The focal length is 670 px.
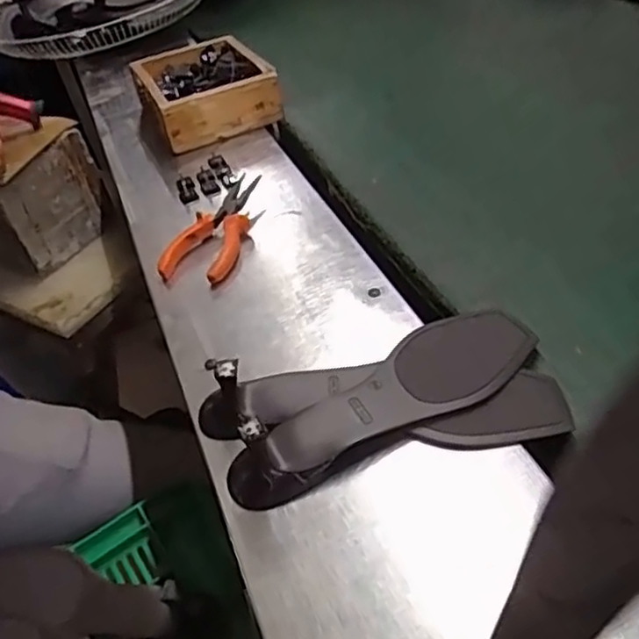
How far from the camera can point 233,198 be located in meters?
0.702

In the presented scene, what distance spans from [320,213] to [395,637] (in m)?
0.420

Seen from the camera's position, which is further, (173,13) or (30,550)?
(173,13)

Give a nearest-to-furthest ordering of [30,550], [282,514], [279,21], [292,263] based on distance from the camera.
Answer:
[282,514] < [292,263] < [30,550] < [279,21]

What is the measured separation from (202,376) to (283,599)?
198 millimetres

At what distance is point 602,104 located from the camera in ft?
2.528

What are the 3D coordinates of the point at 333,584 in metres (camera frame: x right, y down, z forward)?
(0.008, 0.155, 0.394)

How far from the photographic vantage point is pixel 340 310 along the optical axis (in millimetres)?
565

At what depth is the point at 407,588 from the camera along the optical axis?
387mm

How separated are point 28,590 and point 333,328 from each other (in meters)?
0.401

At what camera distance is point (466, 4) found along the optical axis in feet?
3.774

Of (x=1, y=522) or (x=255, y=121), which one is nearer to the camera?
(x=1, y=522)

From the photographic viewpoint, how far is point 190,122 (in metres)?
0.807

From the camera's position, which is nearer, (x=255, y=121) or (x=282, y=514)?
(x=282, y=514)

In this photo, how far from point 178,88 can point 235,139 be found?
11.2 cm

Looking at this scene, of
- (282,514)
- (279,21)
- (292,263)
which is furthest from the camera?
(279,21)

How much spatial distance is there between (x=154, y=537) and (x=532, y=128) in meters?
0.622

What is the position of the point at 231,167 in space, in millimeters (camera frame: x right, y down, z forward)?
(-101, -174, 770)

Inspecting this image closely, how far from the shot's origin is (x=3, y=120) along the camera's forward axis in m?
0.862

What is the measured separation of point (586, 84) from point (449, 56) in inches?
10.35

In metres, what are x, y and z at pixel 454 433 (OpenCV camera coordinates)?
(0.091, 0.077, 0.455)

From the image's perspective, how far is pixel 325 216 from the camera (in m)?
0.671

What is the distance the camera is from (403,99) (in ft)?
2.989
